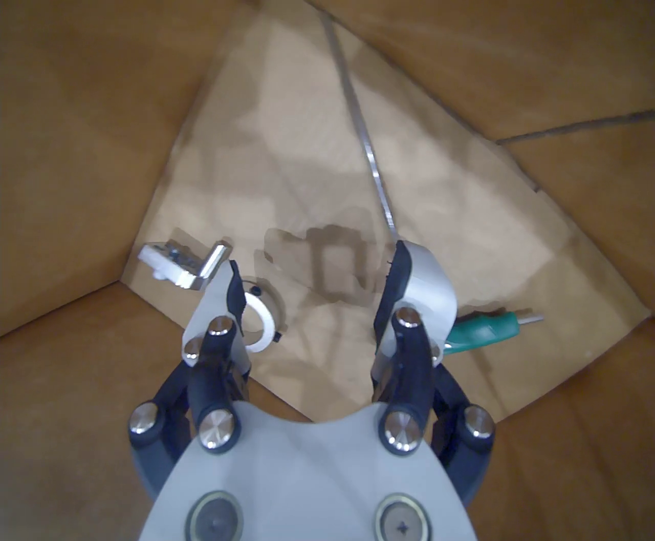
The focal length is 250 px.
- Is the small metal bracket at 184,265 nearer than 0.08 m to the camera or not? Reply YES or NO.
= NO
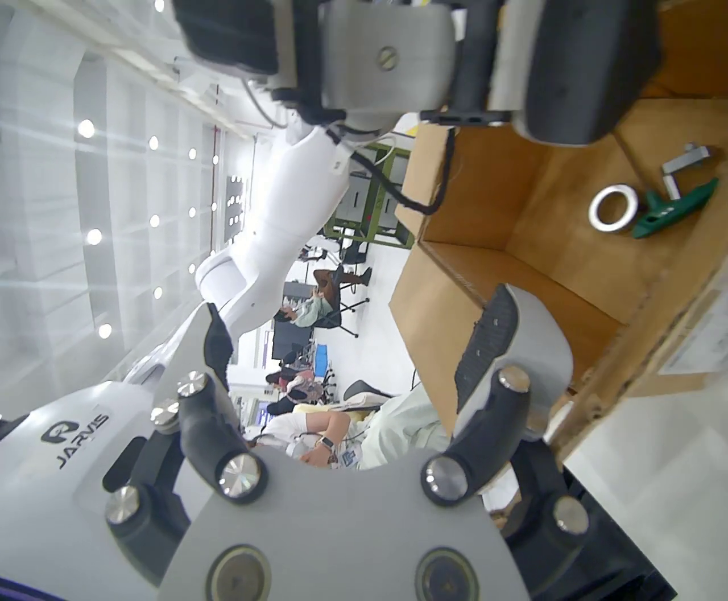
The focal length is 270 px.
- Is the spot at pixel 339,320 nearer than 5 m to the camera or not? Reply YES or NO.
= YES
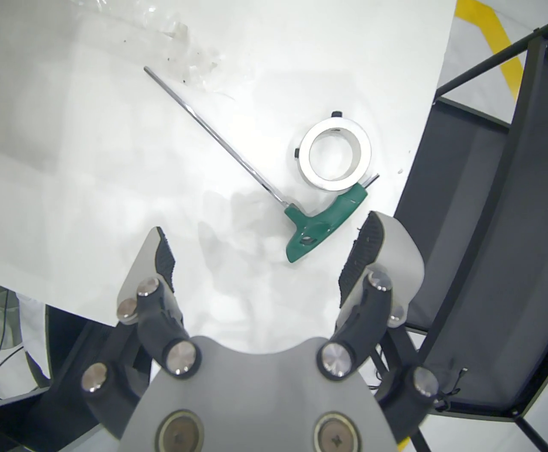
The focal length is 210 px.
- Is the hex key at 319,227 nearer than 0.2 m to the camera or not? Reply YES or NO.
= YES
